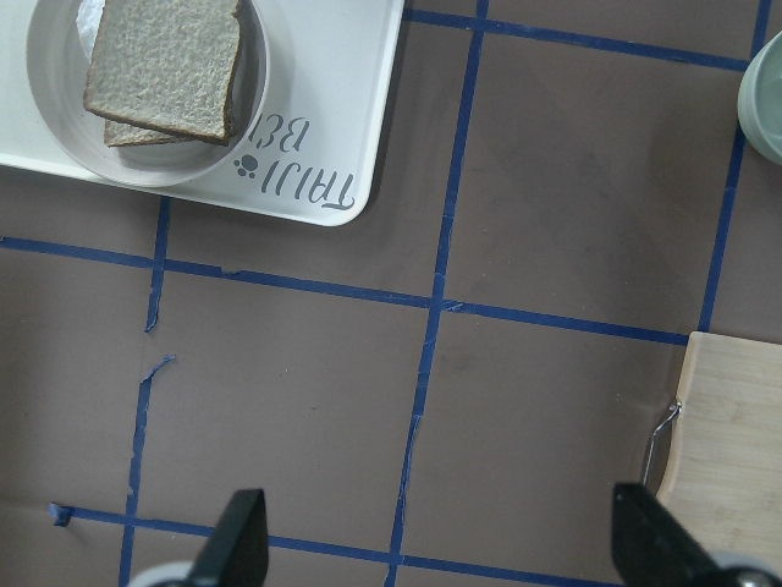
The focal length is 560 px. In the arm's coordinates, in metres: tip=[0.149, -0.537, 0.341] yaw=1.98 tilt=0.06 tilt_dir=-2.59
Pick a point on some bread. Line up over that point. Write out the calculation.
Bread: at (161, 72)
Going straight down, the gripper lands at: (411, 344)
Gap right in the picture ≈ -0.191 m
Gap up in the picture ≈ 0.220 m
Picture right, in the arm's axes = (cos(yaw), sin(yaw)) = (cos(1.98), sin(1.98)) = (-0.398, 0.917)
Picture up, in the arm's axes = (-sin(yaw), cos(yaw)) = (-0.917, -0.398)
Move = gap right × picture right + gap up × picture up = -0.191 × (-0.398, 0.917) + 0.220 × (-0.917, -0.398) = (-0.126, -0.263) m
Goal = tip + move = (0.149, -0.537) + (-0.126, -0.263) = (0.023, -0.800) m
Length of the move = √((-0.126)² + (-0.263)²) = 0.292 m
Already lined up (within 0.02 m)? 0.292 ≥ 0.02, so no
